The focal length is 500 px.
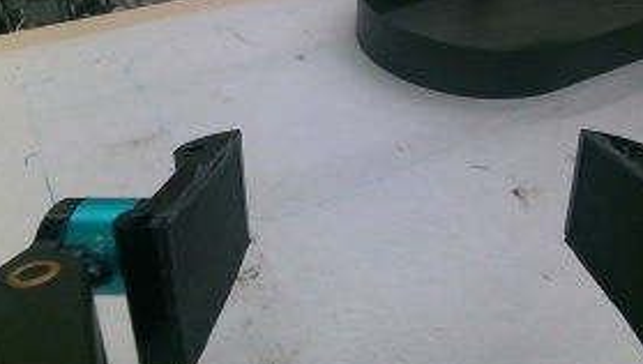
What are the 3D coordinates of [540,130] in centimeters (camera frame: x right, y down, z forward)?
(11.2, -2.6, 24.5)

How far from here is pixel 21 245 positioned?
197 mm

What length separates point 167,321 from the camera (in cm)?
7.6

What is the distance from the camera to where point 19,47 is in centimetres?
31.5

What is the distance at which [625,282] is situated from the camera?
85mm

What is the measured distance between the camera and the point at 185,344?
3.08 inches

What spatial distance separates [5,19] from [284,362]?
1.409 m

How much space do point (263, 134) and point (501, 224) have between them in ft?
0.388

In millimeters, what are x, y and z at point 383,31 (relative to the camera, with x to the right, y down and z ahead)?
(35, -85, 275)

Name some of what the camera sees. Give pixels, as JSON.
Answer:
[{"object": "tray", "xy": [522, 44]}]

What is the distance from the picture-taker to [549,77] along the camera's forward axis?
26.2 centimetres

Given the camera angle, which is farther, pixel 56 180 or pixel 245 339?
pixel 56 180

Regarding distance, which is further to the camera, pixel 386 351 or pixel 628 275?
pixel 386 351

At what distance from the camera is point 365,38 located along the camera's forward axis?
11.69 inches

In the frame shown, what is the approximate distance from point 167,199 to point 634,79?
30.1cm

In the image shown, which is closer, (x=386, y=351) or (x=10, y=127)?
(x=386, y=351)

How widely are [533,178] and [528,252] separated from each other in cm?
4.5

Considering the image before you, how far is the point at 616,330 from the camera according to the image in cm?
16.0
